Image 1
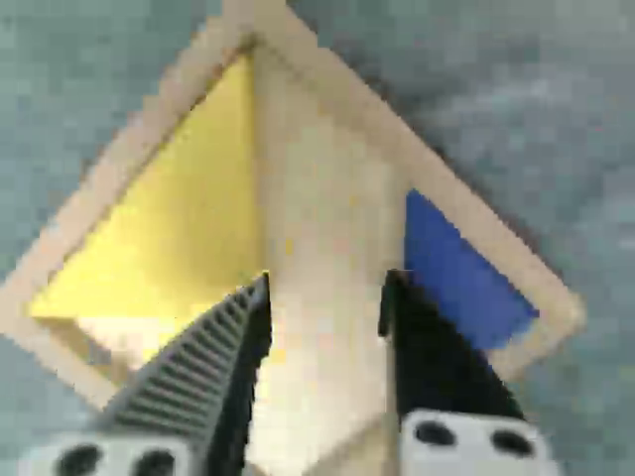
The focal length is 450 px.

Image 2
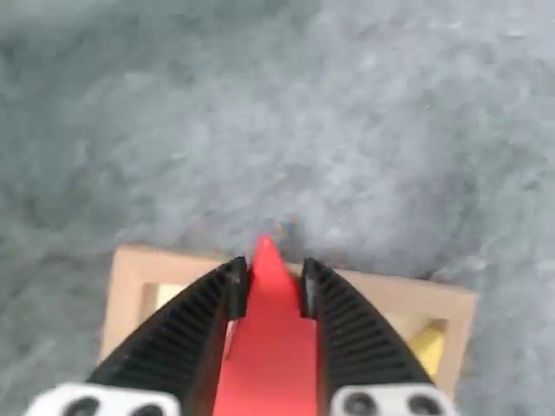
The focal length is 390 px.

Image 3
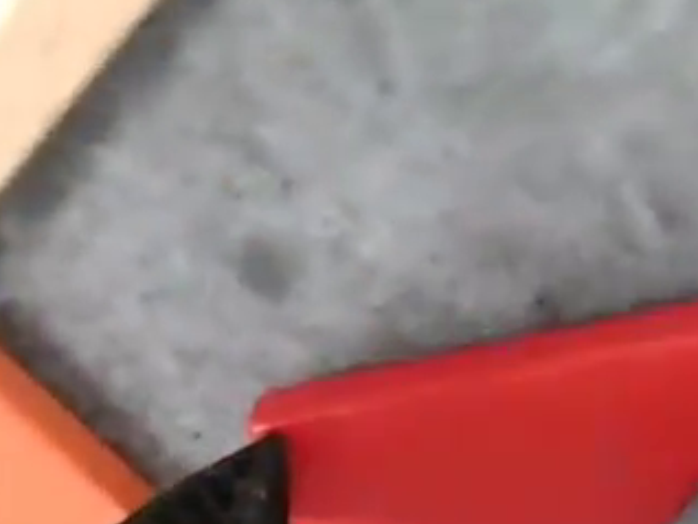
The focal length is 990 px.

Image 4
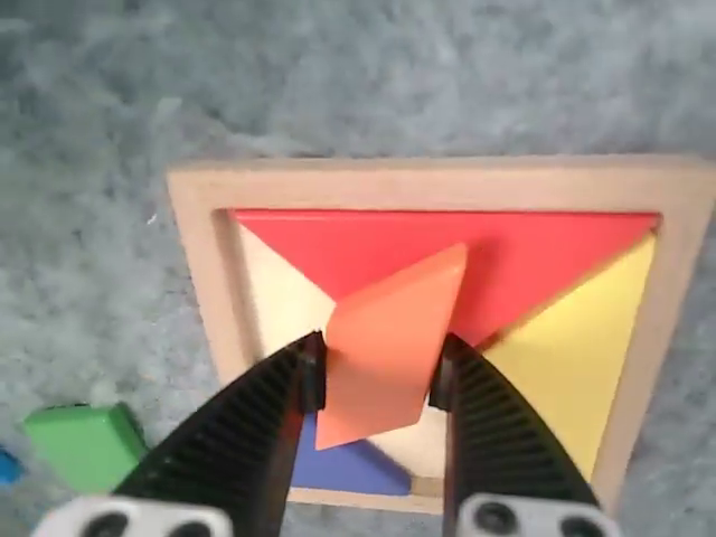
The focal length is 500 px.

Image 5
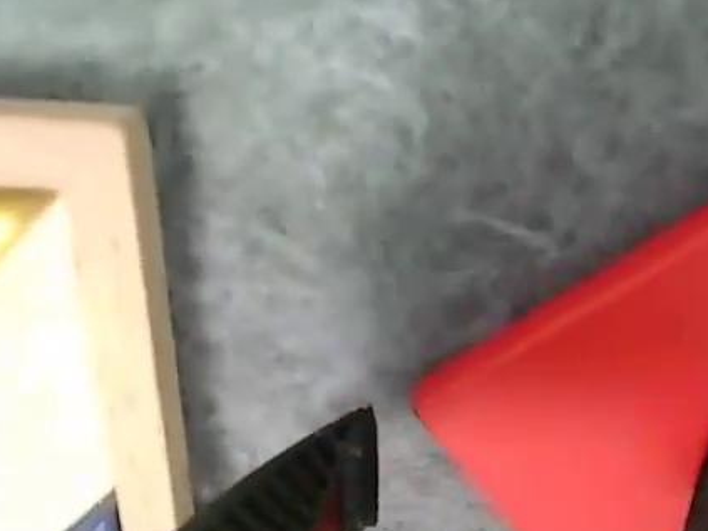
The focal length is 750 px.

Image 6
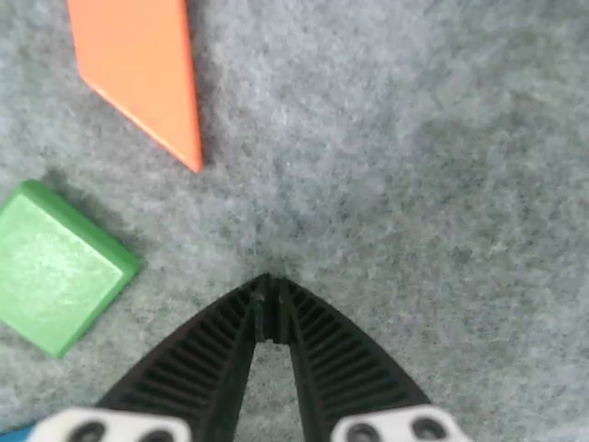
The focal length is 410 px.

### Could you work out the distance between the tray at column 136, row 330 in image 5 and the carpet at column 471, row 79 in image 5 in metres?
0.061 m

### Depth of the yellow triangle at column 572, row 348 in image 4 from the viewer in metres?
0.133 m

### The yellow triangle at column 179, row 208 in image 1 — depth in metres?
0.123 m

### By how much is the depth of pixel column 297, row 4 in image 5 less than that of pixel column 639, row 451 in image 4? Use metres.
0.054 m

